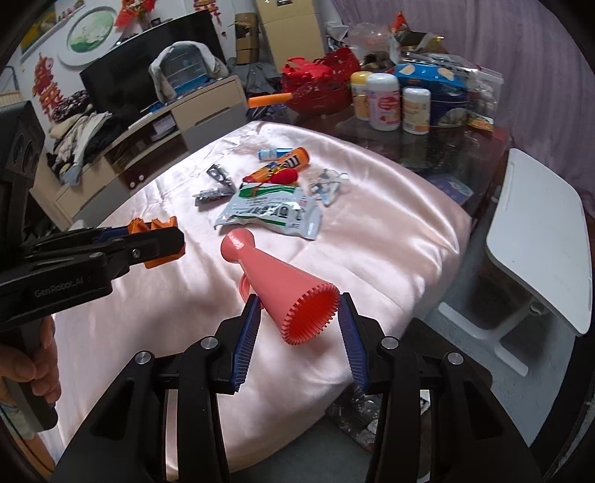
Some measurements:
**Question:** Could you estimate how far point [128, 140] is from the camera?
**Answer:** Somewhere near 109.5 cm.

**Question:** Can you tell how far the cloth at [390, 230] is from the camera?
**Answer:** It's 21.3 cm away.

